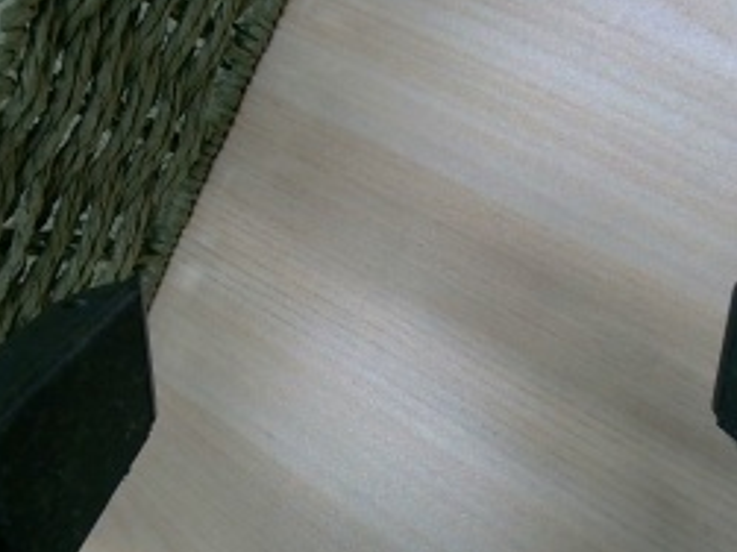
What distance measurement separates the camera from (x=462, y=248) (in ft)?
0.477

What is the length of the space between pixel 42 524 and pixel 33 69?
3.05 inches

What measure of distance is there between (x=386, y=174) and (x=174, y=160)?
5.0 centimetres

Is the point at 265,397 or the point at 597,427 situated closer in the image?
the point at 597,427

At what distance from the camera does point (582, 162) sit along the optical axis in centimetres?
13.6

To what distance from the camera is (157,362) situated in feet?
0.571

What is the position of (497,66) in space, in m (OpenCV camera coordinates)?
(0.029, -0.047, 0.143)

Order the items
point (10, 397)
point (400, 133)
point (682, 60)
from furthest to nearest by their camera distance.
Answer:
point (400, 133), point (682, 60), point (10, 397)

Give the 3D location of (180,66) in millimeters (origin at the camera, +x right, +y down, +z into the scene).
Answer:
(-41, -46, 139)

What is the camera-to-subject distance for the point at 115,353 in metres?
0.082

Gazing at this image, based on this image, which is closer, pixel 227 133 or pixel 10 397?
pixel 10 397

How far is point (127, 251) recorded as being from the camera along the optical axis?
0.503ft

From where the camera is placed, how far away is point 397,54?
0.496 feet

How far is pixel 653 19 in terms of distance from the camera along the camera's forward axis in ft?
0.431

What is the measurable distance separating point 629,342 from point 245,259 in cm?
9.4

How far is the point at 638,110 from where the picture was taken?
0.132 metres

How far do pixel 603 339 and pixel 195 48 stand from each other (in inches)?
4.27

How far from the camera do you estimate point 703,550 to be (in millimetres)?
128

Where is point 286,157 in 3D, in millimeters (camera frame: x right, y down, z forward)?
(-21, -30, 161)

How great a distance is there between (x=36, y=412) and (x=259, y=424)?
0.332 feet

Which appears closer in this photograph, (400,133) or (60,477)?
(60,477)

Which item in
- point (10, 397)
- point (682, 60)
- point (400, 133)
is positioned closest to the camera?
point (10, 397)

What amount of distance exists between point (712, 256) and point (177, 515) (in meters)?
0.145
